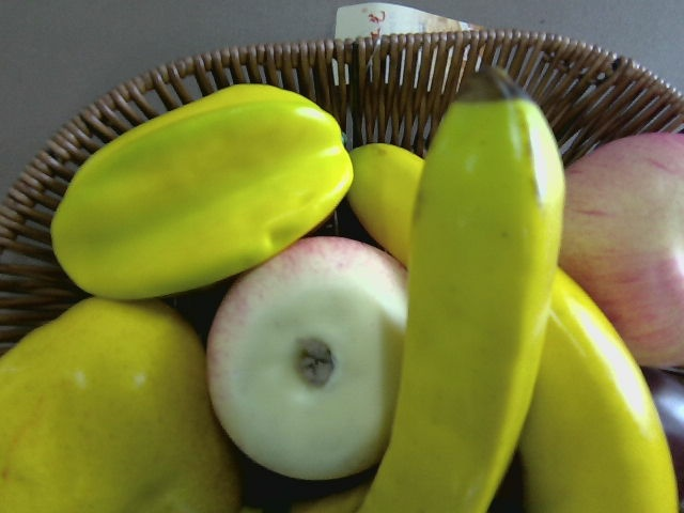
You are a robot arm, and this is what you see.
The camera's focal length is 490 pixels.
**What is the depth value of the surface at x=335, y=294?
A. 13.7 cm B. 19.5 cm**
A. 13.7 cm

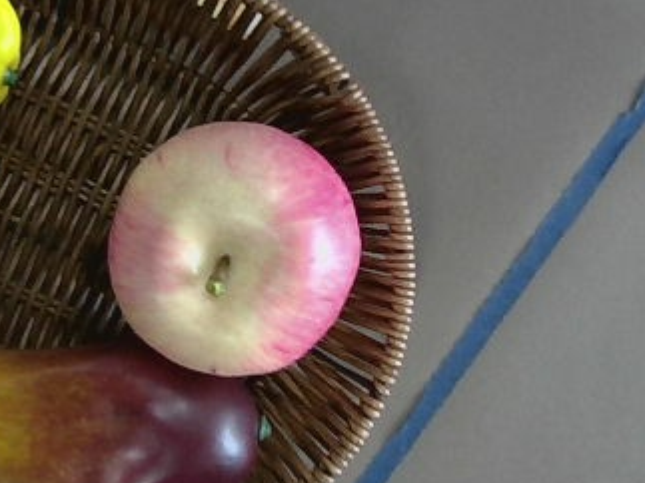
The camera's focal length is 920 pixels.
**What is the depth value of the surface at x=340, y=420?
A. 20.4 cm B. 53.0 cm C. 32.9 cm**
C. 32.9 cm

